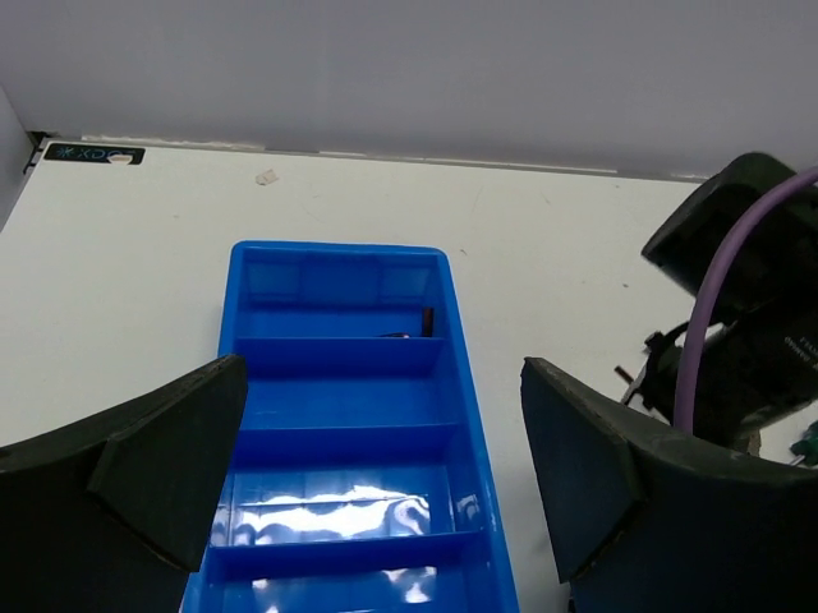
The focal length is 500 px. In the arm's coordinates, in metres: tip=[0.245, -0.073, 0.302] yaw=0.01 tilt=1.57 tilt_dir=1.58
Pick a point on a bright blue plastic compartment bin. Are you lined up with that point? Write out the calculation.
Bright blue plastic compartment bin: pixel (359, 503)
Going straight down, the gripper lands at: (322, 575)
Gap right in the image ≈ 0.025 m
Gap up in the image ≈ 0.055 m
Image right, in the arm's axes = (cos(yaw), sin(yaw)) = (cos(0.01), sin(0.01)) = (1.000, 0.010)
Image up, in the arm's axes = (-sin(yaw), cos(yaw)) = (-0.010, 1.000)
Move = gap right × image right + gap up × image up = 0.025 × (1.000, 0.010) + 0.055 × (-0.010, 1.000) = (0.024, 0.055) m
Goal = tip + move = (0.245, -0.073) + (0.024, 0.055) = (0.269, -0.018) m
Distance to move = √(0.024² + 0.055²) = 0.060 m
Lined up (within 0.02 m)? 0.060 ≥ 0.02, so no
